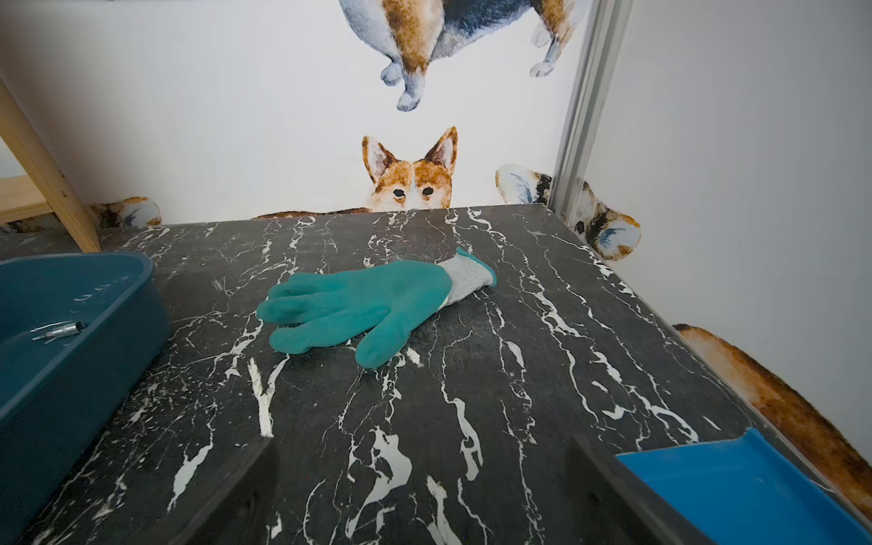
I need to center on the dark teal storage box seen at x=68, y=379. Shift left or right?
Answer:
That's left.
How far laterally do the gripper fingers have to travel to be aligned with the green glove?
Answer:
Roughly 37 millimetres left.
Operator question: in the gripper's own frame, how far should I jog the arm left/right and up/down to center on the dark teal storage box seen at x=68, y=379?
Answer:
It's 210 millimetres left and 43 millimetres down in the gripper's frame.
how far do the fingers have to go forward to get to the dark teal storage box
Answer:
70 millimetres in the pointing direction.
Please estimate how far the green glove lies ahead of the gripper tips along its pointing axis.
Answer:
I'd say 187 millimetres.
